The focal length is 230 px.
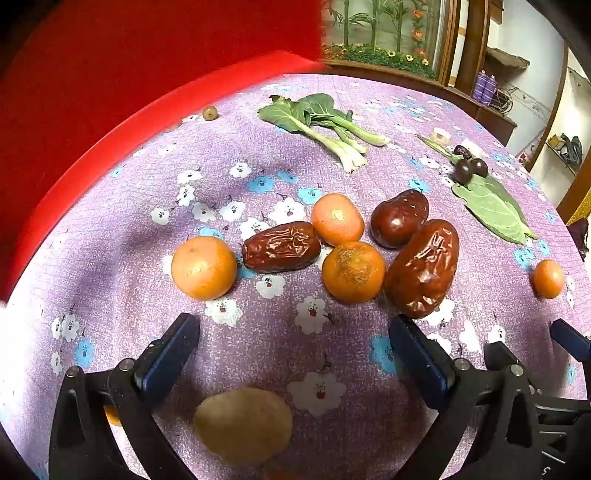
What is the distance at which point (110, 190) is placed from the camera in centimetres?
18.8

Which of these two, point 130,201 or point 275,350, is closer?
point 275,350

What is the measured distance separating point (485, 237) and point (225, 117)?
34.3cm

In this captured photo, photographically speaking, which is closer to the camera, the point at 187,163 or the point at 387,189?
the point at 387,189

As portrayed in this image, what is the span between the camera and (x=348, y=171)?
185 millimetres

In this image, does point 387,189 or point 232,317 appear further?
point 387,189

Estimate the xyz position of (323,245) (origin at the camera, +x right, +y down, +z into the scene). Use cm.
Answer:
(1.8, -0.2, 14.0)

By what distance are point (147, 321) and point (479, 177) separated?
1.102 ft

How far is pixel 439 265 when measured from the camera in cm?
8.1

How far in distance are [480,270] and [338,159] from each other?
15.6cm

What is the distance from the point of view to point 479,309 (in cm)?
11.0

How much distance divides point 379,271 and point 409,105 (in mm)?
442

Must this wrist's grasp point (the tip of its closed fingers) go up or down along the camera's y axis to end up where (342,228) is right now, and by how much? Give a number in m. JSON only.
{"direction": "up", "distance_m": 0.046}

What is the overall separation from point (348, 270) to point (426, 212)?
7.7 centimetres

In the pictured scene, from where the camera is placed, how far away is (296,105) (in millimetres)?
234

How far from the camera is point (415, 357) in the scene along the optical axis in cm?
7.7

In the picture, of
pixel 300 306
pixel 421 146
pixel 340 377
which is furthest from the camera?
pixel 421 146

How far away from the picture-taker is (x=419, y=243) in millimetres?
89

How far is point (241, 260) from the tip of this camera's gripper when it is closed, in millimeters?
43

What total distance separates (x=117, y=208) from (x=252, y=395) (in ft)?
0.68

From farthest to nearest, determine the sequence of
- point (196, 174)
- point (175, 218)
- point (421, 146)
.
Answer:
point (421, 146) → point (196, 174) → point (175, 218)

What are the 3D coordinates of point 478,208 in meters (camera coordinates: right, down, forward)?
(0.178, -0.039, 0.165)

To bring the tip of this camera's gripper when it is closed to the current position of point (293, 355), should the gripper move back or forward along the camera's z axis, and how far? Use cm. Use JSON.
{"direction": "back", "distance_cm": 2.9}

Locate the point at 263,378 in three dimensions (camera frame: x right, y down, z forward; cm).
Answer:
(-1.5, 6.2, 9.5)

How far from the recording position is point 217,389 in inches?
3.53

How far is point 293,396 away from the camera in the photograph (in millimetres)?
89

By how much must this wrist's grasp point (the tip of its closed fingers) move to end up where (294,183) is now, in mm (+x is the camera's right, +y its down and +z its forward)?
(0, -87, 45)
